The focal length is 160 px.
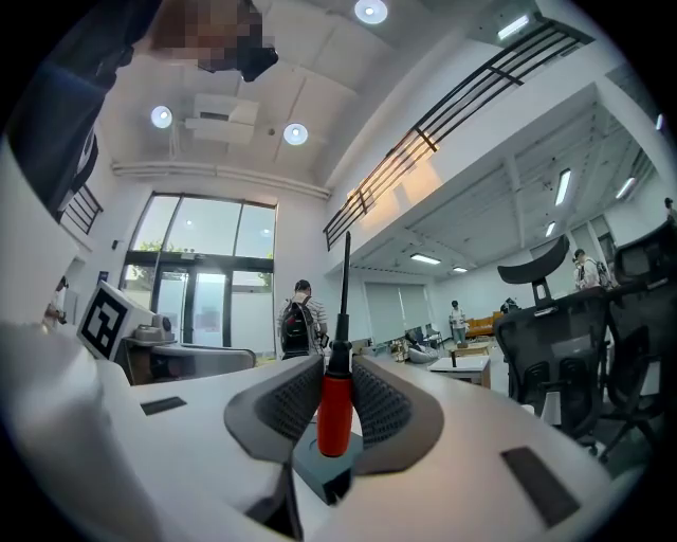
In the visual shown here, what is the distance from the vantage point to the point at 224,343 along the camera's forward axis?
8.685ft

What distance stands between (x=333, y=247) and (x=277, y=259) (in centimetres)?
131.9

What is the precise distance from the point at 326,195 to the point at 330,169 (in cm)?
77.4

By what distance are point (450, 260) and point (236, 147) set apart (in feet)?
23.901

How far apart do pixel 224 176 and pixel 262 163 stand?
1.260m

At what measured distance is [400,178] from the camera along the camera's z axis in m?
2.258

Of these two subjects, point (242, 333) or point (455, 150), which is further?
point (242, 333)

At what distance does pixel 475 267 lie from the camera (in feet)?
15.760

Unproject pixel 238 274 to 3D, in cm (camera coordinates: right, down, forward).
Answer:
(-220.8, 3.4, 318.9)

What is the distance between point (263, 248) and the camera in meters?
3.646

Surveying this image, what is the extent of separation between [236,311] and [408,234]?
375.0 centimetres

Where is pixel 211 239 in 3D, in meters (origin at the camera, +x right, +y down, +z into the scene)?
(-2.935, -0.768, 3.066)

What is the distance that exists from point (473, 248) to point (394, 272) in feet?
8.583

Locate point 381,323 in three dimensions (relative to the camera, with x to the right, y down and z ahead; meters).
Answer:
(1.258, 1.487, 4.528)

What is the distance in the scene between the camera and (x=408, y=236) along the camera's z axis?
2752 millimetres

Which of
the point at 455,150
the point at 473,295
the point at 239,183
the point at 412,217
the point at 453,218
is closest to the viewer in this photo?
the point at 455,150

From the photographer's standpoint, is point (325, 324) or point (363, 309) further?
point (363, 309)

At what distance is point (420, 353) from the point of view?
4276 millimetres

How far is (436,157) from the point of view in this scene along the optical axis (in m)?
1.487

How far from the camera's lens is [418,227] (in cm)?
274.2

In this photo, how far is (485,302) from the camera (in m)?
4.401

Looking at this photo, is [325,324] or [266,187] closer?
[325,324]

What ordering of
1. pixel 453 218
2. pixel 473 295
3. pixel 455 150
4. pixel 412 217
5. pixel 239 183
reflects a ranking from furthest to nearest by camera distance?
1. pixel 473 295
2. pixel 239 183
3. pixel 453 218
4. pixel 412 217
5. pixel 455 150
